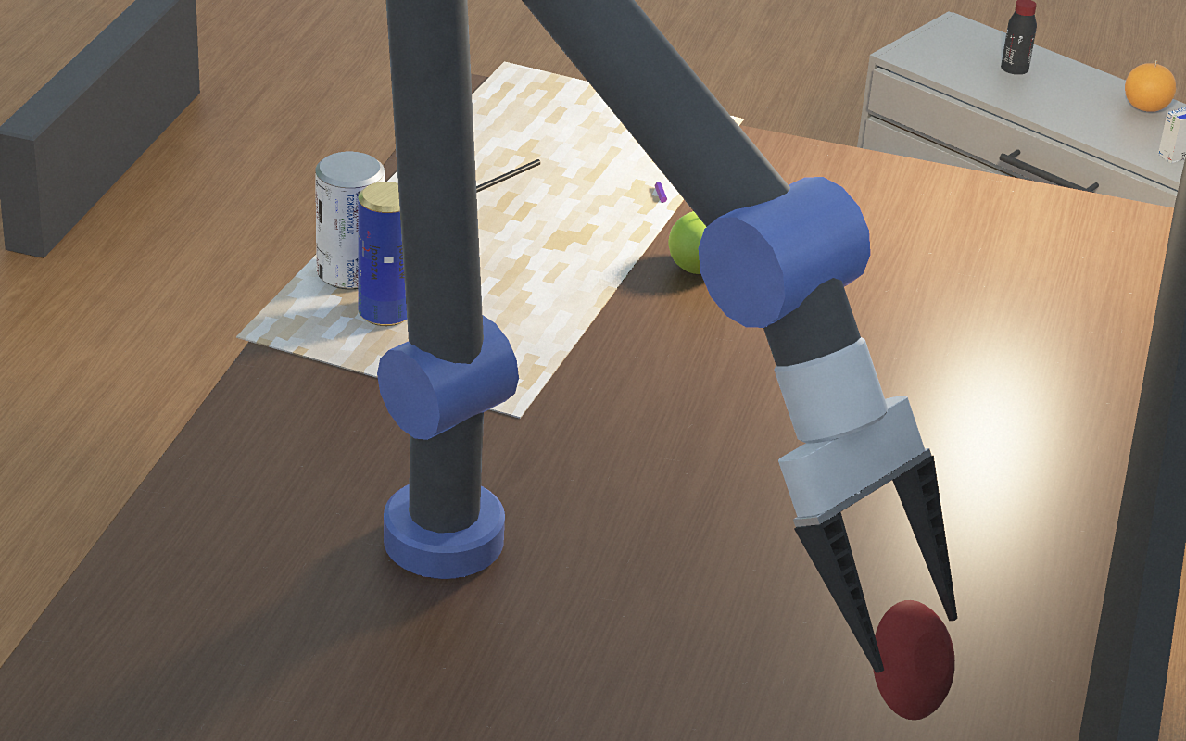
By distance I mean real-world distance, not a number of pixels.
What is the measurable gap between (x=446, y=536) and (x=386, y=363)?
0.17 metres

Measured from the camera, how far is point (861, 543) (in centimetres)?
202.8

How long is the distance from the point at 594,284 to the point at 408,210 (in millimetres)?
558

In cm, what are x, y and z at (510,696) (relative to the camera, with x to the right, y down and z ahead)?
(-6.5, 25.5, 184.5)

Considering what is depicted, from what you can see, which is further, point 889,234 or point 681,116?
point 889,234

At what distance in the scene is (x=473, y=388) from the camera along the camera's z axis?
1.87m

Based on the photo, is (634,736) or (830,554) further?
(634,736)

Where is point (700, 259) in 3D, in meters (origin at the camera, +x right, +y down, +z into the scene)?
(0.071, -0.073, 1.555)

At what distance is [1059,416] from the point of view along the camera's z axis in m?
2.20

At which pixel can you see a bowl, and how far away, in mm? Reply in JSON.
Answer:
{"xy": [914, 659], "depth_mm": 1577}

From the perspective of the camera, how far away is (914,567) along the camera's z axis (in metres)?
2.00

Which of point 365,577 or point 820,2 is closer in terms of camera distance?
point 365,577

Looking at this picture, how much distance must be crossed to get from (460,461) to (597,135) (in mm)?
760

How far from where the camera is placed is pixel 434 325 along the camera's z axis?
184.0 cm

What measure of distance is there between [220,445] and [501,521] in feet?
0.94

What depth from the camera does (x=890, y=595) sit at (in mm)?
1973

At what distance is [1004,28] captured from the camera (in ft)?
15.16

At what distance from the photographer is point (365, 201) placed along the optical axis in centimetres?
218.7
